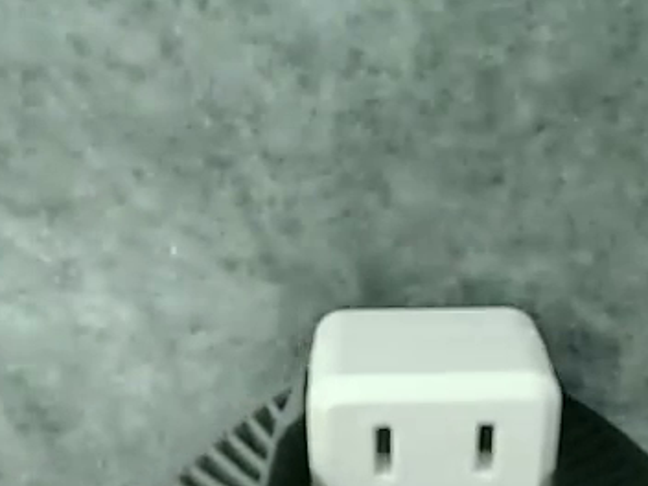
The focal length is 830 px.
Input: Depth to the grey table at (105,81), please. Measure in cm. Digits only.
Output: 10.6
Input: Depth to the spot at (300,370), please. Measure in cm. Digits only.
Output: 12.1
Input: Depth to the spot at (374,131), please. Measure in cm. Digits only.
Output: 10.6
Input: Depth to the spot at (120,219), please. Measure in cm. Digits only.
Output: 11.3
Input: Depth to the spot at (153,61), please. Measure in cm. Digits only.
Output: 10.4
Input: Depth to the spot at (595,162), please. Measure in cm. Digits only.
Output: 10.5
